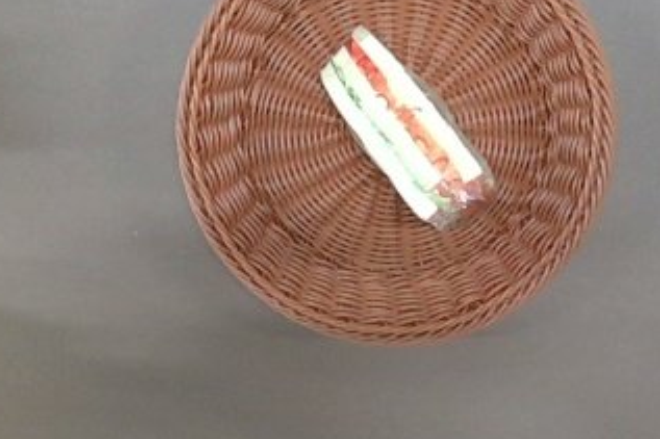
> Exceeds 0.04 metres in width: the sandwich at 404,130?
yes
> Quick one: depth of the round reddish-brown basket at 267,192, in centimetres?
approx. 59.1 centimetres
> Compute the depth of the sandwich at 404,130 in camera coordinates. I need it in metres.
approx. 0.495 metres
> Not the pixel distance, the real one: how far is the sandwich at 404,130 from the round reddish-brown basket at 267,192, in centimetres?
approx. 14.1 centimetres
